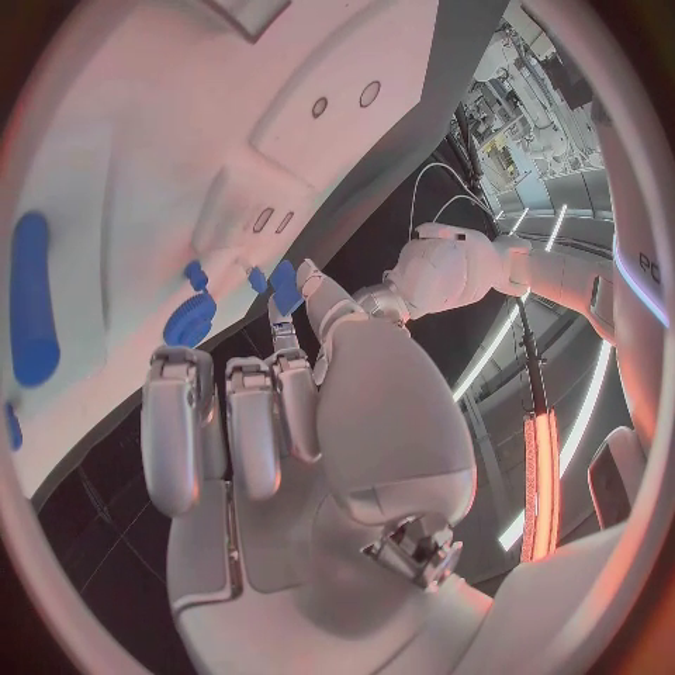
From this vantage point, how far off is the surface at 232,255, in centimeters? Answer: 16.1 centimeters
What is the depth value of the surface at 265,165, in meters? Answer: 0.103 meters
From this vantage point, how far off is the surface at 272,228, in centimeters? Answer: 16.9 centimeters
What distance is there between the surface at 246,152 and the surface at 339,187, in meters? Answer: 0.171 meters
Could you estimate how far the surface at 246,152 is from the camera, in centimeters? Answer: 8.5 centimeters
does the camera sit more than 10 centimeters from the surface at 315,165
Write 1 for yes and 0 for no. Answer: 1
